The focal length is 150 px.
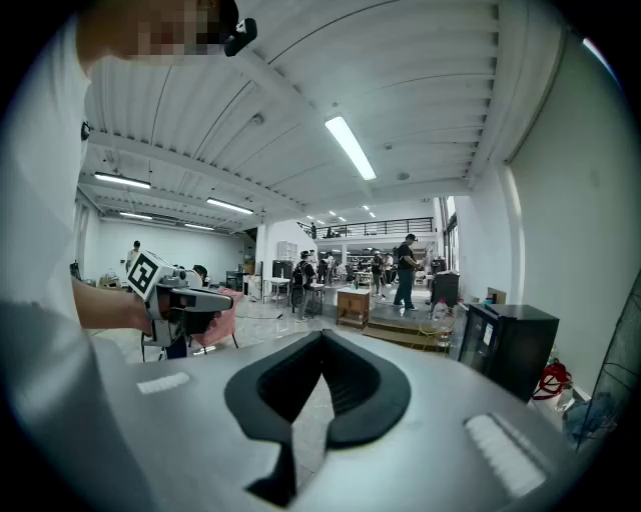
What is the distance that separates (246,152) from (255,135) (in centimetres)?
40.6

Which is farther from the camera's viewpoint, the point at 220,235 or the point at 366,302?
the point at 220,235

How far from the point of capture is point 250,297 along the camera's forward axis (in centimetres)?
468.5

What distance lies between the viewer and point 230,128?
1364 mm

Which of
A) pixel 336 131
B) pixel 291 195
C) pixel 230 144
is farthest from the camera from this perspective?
pixel 291 195

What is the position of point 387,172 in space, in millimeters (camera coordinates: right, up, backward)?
(1189, 1460, -2315)

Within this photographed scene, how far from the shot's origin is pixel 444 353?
1.638m

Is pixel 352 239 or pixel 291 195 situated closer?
pixel 291 195

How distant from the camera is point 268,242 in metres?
4.899

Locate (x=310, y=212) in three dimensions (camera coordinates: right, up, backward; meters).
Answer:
(-0.218, 1.159, -3.945)

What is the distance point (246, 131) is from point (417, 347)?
3887mm

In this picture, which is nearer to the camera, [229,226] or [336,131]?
[336,131]

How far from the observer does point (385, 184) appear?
8.997ft

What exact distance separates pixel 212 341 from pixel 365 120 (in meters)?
3.216

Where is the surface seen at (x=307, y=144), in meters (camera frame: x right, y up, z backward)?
(-0.153, 1.530, -1.793)

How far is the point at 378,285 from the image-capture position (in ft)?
15.420

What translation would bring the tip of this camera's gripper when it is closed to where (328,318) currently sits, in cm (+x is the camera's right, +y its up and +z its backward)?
(22.2, -147.2, -338.2)

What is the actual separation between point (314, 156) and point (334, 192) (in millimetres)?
1312

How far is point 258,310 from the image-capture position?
3.758 metres

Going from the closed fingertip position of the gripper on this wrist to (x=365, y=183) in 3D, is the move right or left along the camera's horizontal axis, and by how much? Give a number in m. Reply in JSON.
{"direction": "right", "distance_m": 0.859}

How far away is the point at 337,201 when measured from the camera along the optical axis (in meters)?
3.532

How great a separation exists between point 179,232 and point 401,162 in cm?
690.9

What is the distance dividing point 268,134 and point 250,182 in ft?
4.596

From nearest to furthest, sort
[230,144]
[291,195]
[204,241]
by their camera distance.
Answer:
[230,144] < [291,195] < [204,241]

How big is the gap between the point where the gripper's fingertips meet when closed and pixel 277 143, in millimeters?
2355

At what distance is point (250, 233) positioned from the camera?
5.520 metres

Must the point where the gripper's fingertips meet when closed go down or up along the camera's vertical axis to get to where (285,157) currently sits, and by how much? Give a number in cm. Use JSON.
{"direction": "up", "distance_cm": 157.5}
